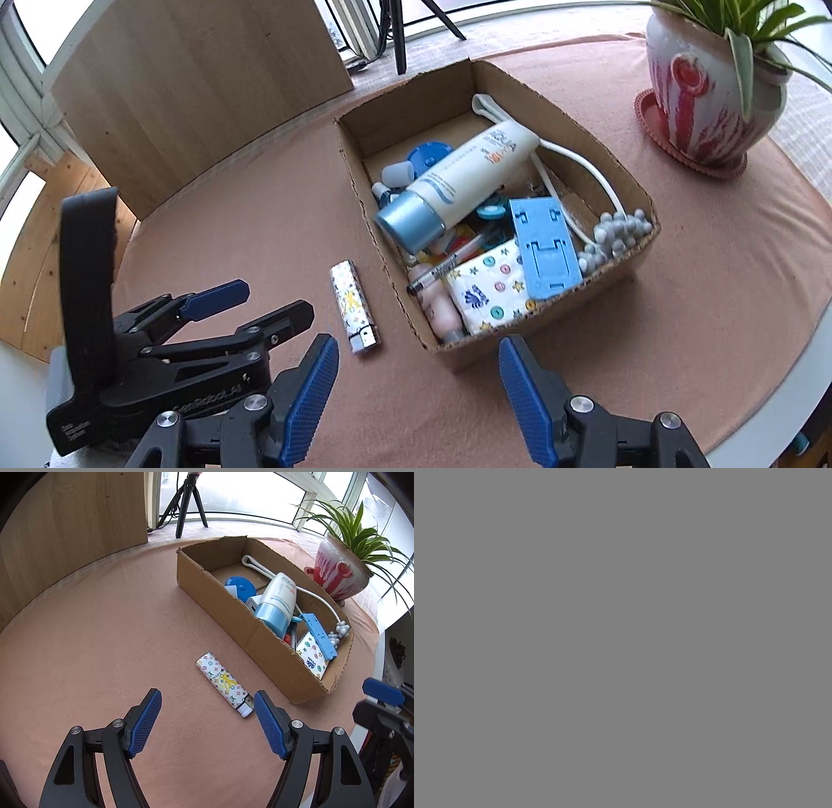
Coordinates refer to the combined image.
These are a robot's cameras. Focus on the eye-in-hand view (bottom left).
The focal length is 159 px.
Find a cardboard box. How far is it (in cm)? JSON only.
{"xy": [220, 596], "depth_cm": 16.4}
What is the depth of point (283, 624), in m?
0.156
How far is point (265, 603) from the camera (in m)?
0.165
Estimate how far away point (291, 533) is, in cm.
55.2
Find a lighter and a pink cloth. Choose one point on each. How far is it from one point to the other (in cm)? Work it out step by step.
Lighter: pixel (224, 684), depth ≈ 15.6 cm
Pink cloth: pixel (90, 640), depth ≈ 16.8 cm
Difference across the image ≈ 17.6 cm
Depth difference = 16.8 - 15.6 = 1.2 cm
Straight-line distance = √(difference across the image² + depth difference²) = √(17.6² + 1.2²) = 17.6 cm
